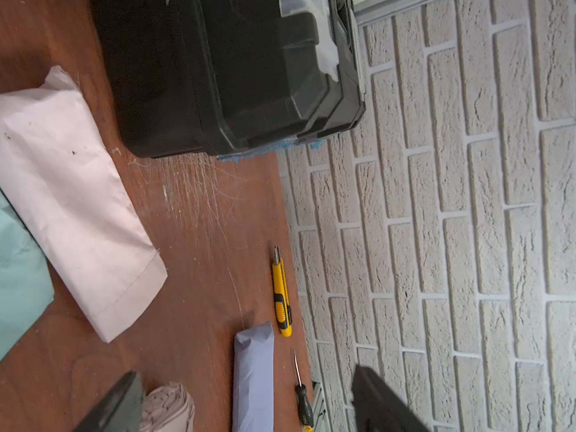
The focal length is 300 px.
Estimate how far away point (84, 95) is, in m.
0.25
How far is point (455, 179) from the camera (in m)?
0.53
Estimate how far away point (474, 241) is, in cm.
53.0
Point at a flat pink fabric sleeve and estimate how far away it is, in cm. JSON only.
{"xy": [51, 191], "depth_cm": 20.1}
